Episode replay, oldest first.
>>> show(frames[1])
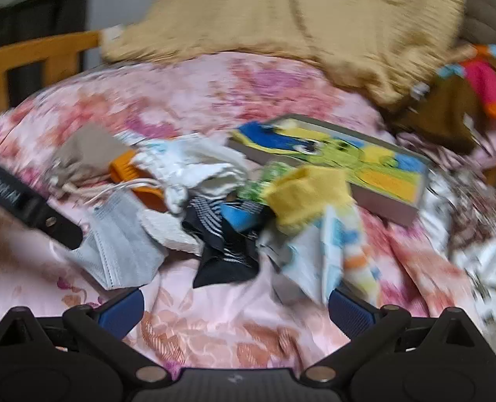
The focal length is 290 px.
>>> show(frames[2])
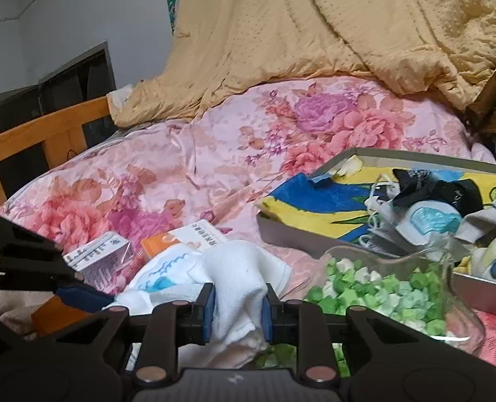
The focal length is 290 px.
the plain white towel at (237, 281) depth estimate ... 13 cm
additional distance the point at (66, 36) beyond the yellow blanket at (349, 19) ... 76 cm
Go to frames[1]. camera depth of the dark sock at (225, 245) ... 29 cm
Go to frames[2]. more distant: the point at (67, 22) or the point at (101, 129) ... the point at (67, 22)
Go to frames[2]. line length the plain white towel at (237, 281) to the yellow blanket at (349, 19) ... 80 cm
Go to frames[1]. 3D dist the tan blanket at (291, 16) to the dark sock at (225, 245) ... 91 cm
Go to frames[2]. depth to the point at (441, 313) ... 14 cm
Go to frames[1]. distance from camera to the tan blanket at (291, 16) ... 85 cm
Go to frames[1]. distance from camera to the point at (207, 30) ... 86 cm
